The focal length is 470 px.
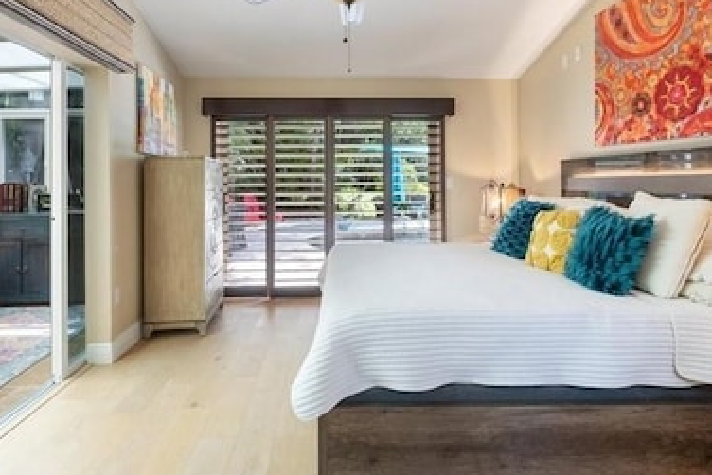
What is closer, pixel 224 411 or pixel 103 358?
pixel 224 411

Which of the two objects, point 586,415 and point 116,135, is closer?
point 586,415

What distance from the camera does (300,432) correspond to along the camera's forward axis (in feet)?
7.67

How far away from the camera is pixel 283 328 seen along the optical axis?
394 centimetres

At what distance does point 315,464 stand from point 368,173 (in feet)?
10.7

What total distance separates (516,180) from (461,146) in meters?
0.67

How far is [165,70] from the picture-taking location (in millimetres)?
4039

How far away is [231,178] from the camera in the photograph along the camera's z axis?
478cm

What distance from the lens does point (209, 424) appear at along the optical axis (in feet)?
7.92

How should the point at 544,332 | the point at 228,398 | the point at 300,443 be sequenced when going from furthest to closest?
the point at 228,398 → the point at 300,443 → the point at 544,332

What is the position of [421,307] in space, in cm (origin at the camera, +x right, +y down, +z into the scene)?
(24, 25, 185)

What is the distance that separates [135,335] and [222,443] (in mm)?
1661

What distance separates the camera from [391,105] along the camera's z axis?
4.78 m

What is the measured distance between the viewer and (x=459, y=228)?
5.05 m

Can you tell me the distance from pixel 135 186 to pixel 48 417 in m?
1.68

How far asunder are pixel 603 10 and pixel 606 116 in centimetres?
74

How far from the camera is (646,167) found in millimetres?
2896

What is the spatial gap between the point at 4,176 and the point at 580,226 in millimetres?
5176

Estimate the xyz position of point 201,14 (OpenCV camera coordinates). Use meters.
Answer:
(-1.21, -1.76, 3.48)

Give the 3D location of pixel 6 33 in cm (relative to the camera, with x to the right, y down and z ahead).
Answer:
(-173, -102, 218)

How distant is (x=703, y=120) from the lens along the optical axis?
7.97 feet

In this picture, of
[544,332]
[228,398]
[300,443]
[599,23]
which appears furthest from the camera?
[599,23]

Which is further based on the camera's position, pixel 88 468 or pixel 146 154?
pixel 146 154
